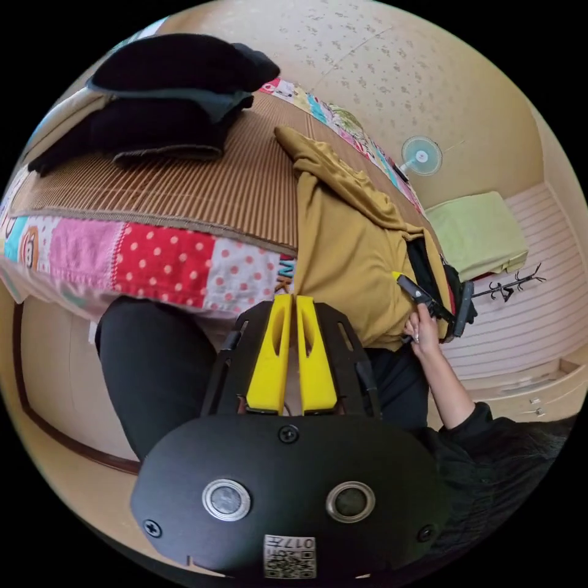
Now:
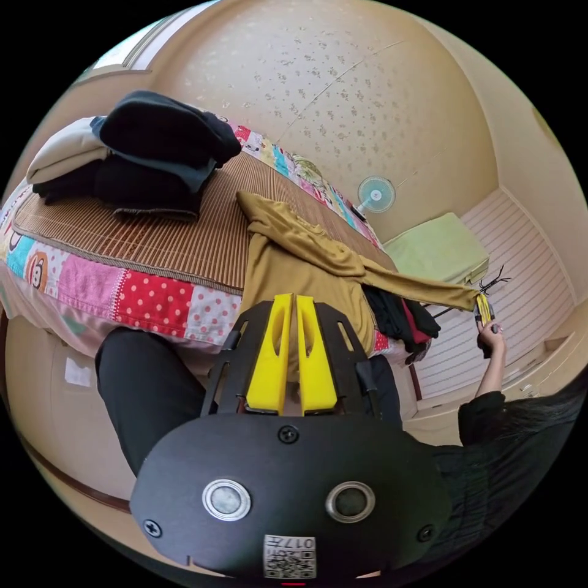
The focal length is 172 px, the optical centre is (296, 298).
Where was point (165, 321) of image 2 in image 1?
[177, 287]
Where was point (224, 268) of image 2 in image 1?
[257, 216]
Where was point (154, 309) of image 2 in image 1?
[161, 272]
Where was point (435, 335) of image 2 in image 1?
[471, 320]
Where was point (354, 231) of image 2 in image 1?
[397, 191]
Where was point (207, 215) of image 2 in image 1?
[235, 152]
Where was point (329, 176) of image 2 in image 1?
[370, 130]
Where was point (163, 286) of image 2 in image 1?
[174, 240]
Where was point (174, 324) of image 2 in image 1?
[190, 290]
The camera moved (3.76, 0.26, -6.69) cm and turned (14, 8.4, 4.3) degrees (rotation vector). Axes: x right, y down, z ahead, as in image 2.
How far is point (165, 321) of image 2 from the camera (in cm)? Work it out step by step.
In image 1: (177, 287)
Lens distortion: too large to triangulate
Depth ≈ 20.0 cm
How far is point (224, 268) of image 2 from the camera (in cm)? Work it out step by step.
In image 1: (257, 216)
Lens distortion: too large to triangulate
Depth ≈ 28.4 cm
